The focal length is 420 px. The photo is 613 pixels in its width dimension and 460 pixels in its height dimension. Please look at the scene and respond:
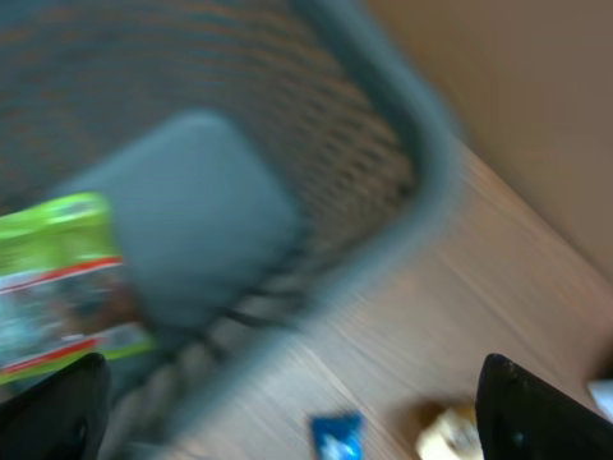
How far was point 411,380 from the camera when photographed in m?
0.52

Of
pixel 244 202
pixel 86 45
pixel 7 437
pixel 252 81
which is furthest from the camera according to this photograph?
pixel 244 202

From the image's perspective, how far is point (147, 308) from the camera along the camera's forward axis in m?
0.45

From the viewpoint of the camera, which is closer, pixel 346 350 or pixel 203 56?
pixel 203 56

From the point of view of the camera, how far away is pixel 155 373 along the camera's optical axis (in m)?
0.43

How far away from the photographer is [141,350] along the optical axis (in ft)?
1.43

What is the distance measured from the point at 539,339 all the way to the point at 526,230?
0.15 metres

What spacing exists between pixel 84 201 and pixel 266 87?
0.24 meters

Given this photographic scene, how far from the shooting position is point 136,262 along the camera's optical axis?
17.97 inches

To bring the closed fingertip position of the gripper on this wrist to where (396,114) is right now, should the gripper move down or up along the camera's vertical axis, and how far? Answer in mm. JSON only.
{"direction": "up", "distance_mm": 113}

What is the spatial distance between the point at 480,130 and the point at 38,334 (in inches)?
23.91

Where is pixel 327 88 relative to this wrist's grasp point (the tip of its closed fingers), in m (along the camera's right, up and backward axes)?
(0.021, 0.145, -0.232)

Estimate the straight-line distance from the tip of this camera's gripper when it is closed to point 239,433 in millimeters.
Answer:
425

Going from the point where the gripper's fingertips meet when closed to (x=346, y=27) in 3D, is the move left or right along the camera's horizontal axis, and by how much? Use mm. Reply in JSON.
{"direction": "right", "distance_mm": 32}

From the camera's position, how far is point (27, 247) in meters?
0.42

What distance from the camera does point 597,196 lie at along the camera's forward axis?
1.780 ft

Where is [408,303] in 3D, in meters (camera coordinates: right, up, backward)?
(0.130, -0.095, -0.541)

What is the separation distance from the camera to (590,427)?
2.58 inches

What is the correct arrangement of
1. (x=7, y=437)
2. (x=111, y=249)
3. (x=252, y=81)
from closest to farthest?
(x=7, y=437) < (x=252, y=81) < (x=111, y=249)

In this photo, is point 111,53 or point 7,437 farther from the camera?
point 111,53

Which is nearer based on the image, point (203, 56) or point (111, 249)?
point (203, 56)

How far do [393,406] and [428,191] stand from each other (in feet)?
1.12

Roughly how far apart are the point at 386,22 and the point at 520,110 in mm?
216

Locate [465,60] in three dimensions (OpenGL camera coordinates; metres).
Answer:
(0.203, 0.216, -0.538)

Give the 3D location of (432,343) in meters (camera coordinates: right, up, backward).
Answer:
(0.160, -0.145, -0.536)

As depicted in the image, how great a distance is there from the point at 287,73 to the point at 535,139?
36.9cm

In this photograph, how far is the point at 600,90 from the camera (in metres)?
0.45
